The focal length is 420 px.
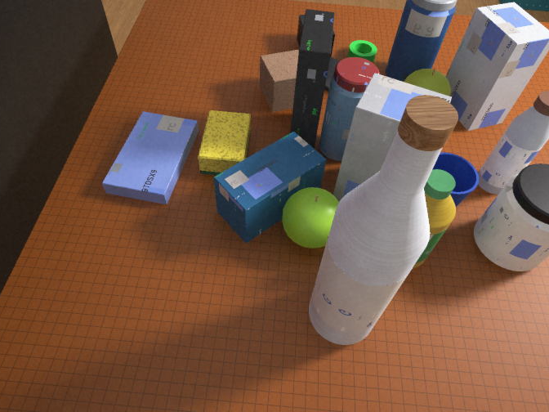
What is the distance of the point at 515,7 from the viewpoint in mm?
605

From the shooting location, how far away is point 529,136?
1.688 feet

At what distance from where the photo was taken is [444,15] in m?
0.624

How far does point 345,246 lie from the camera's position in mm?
323

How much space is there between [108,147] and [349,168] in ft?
1.160

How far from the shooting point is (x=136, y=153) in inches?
23.07

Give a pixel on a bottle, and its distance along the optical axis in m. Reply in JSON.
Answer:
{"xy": [380, 228], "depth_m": 0.300}

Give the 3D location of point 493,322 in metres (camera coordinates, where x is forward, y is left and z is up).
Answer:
(0.487, -0.254, -0.135)

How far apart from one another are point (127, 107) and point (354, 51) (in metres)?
0.406

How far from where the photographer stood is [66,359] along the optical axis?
44.2cm

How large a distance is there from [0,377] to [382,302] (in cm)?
38.9

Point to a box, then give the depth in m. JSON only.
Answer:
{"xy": [278, 78], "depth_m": 0.636}

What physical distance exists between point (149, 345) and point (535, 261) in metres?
0.457

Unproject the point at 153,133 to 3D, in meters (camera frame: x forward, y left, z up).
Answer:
(0.610, 0.176, 0.105)

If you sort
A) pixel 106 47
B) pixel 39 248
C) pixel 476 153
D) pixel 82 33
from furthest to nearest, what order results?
1. pixel 106 47
2. pixel 82 33
3. pixel 476 153
4. pixel 39 248

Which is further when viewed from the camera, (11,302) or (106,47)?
(106,47)

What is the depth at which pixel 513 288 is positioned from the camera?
1.686 feet

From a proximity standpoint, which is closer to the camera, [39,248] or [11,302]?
[11,302]

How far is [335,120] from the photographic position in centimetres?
56.2
